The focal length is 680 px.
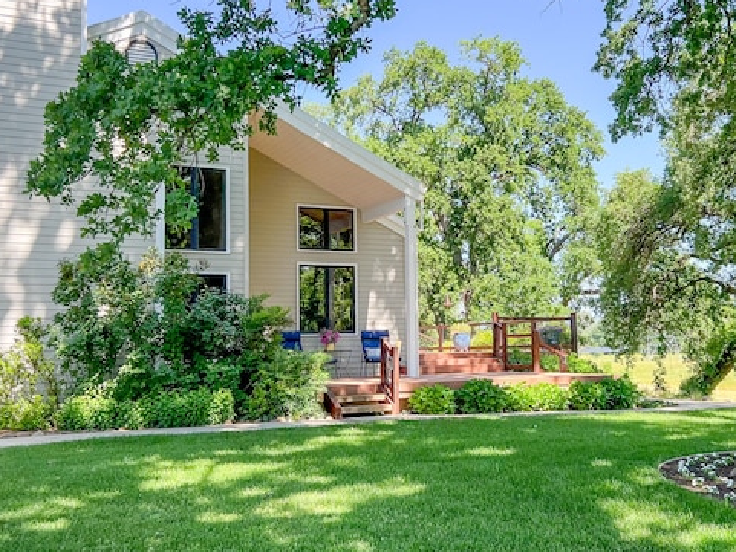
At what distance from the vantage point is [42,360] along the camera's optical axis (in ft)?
32.9

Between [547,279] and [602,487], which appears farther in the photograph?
[547,279]

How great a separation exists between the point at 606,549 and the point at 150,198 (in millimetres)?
3425

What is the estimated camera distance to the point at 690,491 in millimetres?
5055

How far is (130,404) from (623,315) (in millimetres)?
12265

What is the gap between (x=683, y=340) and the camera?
1701cm

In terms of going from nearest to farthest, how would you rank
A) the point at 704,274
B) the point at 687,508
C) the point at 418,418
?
the point at 687,508 → the point at 418,418 → the point at 704,274

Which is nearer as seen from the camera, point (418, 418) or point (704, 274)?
point (418, 418)

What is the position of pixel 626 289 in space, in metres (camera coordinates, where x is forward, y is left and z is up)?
(16.93, -6.29, -0.33)

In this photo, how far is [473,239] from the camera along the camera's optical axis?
2284cm

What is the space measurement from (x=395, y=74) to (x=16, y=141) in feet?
54.0

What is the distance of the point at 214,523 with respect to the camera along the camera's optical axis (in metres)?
4.30

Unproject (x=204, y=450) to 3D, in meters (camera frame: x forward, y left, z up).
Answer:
(7.18, 1.74, -1.85)

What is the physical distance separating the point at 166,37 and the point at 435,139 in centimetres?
1276

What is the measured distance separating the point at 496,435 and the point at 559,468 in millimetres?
2115

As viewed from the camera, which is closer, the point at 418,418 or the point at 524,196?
the point at 418,418

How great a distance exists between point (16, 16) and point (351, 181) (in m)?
6.59

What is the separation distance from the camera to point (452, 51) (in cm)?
2463

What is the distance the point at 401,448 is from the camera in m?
7.14

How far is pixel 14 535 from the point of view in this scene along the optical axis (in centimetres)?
406

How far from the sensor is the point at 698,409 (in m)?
11.9

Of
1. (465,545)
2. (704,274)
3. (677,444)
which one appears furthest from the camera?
(704,274)

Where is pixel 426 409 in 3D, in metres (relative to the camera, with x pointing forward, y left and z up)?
(11.18, -0.94, -2.17)
